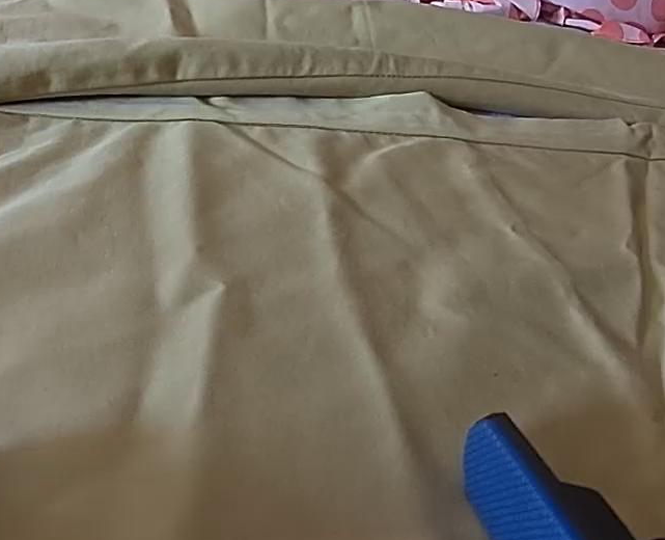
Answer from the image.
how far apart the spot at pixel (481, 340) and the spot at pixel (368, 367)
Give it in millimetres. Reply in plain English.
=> The straight-line distance between the spot at pixel (481, 340) and the spot at pixel (368, 367) is 31 mm.
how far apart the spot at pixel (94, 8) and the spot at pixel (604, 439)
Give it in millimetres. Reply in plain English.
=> The straight-line distance between the spot at pixel (94, 8) and the spot at pixel (604, 439) is 347 mm.
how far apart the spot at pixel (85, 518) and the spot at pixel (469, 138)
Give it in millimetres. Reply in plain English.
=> The straight-line distance between the spot at pixel (85, 518) and the spot at pixel (469, 138) is 198 mm.
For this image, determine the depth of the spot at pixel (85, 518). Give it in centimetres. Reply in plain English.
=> The spot at pixel (85, 518) has a depth from the camera of 10.0 cm.
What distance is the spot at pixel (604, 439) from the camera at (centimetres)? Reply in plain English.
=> The camera sees the spot at pixel (604, 439) at a depth of 13.0 cm.
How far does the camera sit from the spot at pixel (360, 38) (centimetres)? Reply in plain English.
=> Along the camera's viewing axis, the spot at pixel (360, 38) is 31.3 cm out.
